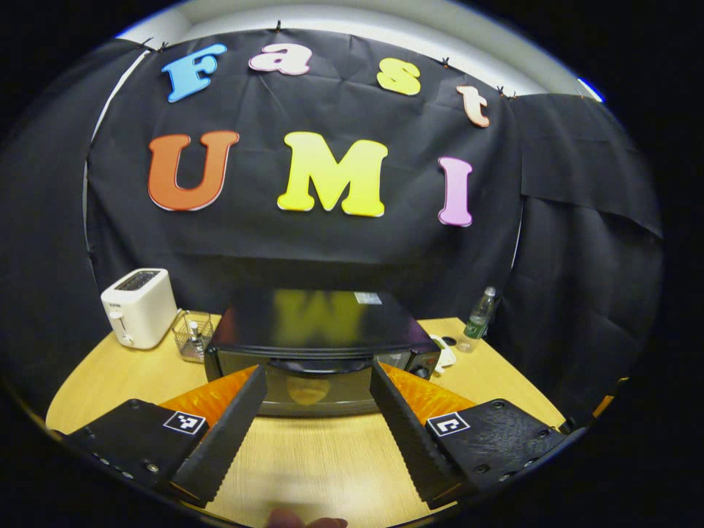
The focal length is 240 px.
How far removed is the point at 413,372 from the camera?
0.906 ft

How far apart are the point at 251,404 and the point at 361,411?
279mm

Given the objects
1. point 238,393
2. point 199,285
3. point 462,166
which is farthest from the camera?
point 462,166

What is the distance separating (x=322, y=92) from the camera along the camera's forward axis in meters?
0.562

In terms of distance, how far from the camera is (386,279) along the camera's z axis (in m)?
0.744

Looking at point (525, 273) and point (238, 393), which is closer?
point (238, 393)

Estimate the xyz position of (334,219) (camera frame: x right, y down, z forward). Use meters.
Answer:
(-0.050, -0.146, 0.664)

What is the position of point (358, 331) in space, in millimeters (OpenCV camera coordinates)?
(11, 102, 298)

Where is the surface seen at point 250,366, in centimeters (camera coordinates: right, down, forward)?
(-11.4, 13.4, 22.8)

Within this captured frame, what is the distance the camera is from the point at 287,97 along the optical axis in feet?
1.778

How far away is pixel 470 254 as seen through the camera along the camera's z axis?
791 millimetres

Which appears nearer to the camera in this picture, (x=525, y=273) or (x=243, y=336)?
(x=243, y=336)

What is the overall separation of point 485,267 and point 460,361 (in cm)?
48.3

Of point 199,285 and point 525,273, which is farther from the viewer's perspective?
point 525,273

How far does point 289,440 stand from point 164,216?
0.721 meters

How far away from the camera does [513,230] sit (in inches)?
30.99

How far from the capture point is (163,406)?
0.198ft

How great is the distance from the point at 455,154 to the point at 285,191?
60.8cm

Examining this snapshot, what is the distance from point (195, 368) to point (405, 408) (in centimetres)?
44.2

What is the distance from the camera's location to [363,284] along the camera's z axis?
28.73 inches

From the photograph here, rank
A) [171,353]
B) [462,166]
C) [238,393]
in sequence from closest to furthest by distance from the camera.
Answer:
[238,393]
[171,353]
[462,166]

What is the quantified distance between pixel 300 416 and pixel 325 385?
0.105 m

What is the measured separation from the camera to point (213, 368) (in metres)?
0.218
